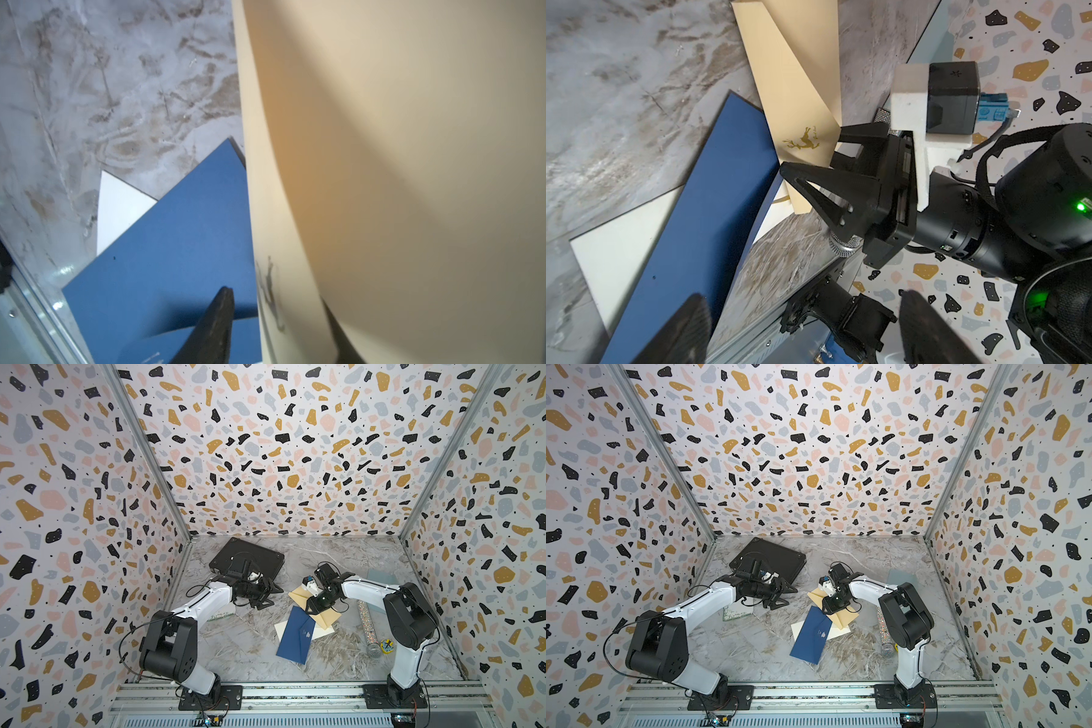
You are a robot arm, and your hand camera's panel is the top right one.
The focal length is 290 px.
The gap between the jaw tips and the cream sheet near (x=621, y=249) is about 143 mm.
The gap between the jaw tips and the blue envelope near (x=687, y=253) is about 158 mm.
